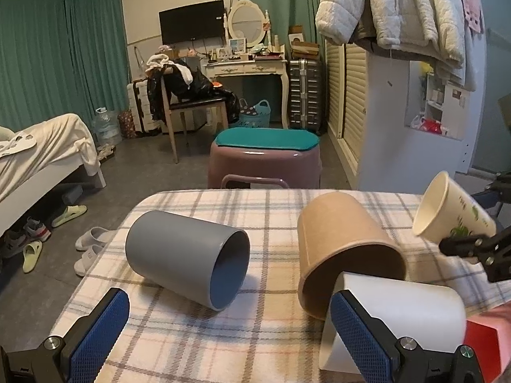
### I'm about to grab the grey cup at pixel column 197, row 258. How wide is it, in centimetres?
Approximately 6.5 centimetres.

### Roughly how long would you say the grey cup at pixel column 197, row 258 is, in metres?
I'd put the grey cup at pixel column 197, row 258 at 0.116 metres.

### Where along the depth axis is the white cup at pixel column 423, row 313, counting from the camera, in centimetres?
I'd say 10.9 centimetres.

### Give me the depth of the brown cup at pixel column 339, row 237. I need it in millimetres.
That's 158 millimetres.

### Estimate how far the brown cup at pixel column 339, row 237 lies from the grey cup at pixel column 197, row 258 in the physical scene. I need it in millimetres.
About 103 millimetres apart.

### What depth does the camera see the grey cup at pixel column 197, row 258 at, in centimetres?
The depth is 18.0 centimetres.

